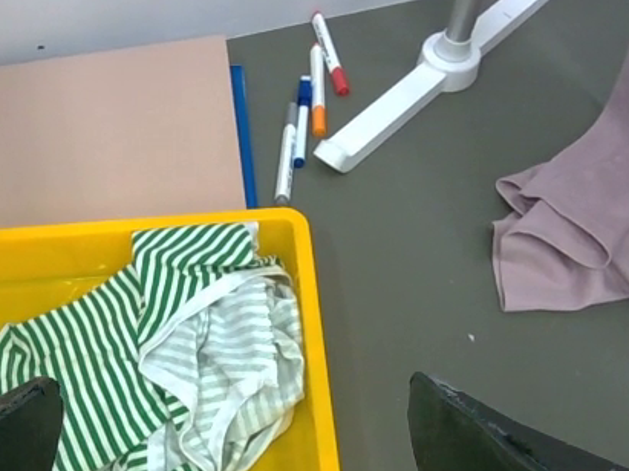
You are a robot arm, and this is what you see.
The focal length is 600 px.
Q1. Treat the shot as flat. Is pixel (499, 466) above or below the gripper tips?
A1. below

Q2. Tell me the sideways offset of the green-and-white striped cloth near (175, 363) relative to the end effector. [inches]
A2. left 1.6

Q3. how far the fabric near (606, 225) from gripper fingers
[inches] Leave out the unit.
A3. 17.2

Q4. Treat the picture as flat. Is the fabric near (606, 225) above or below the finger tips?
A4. above

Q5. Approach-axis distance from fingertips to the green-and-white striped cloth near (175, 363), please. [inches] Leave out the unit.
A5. 6.3

